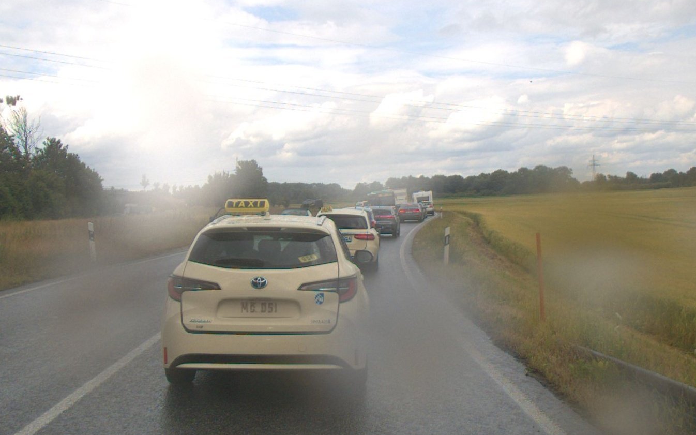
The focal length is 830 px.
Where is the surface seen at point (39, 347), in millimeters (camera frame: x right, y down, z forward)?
(-3411, 1372, 9157)

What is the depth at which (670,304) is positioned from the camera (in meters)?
15.8

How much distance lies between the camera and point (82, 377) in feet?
24.3

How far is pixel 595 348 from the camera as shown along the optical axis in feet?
26.8

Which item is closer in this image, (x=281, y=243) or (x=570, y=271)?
(x=281, y=243)

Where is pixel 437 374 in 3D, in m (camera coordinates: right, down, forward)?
(0.82, 1.39, 7.78)

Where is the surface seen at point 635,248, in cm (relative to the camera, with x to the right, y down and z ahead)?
(1146, 117, 3352)

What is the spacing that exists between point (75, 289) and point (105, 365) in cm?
785

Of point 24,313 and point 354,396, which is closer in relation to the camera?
point 354,396

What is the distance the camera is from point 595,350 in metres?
8.14

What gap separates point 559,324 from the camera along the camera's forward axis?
10371 mm

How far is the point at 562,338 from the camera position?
9.22 m

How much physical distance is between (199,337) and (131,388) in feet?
3.70

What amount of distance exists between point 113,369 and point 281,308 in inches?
97.4

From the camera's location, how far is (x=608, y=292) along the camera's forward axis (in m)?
18.7

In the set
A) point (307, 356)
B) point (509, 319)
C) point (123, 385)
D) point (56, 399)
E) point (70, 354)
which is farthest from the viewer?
point (509, 319)

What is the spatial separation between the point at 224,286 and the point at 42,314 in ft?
21.6

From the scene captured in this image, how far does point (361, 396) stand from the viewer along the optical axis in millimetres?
6578

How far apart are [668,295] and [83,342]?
11.8 metres

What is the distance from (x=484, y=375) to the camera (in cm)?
787

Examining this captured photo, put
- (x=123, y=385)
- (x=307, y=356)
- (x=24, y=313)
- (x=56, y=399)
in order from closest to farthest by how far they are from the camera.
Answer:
(x=307, y=356) → (x=56, y=399) → (x=123, y=385) → (x=24, y=313)

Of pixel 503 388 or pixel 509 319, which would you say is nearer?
pixel 503 388

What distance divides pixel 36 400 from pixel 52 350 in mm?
2496
